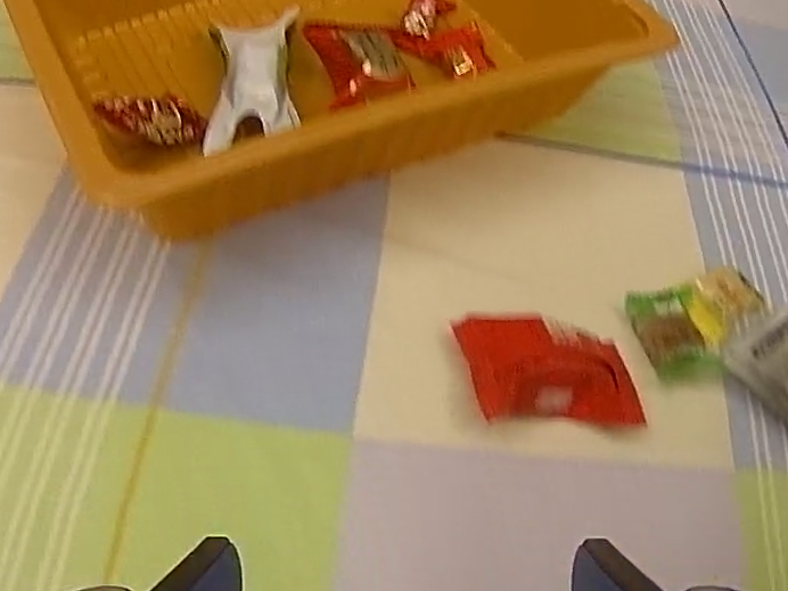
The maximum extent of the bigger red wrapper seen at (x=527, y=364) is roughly 6.1 centimeters.
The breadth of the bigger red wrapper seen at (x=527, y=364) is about 3.4 centimeters.
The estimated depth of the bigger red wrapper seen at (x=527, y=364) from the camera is 29.7 centimeters.
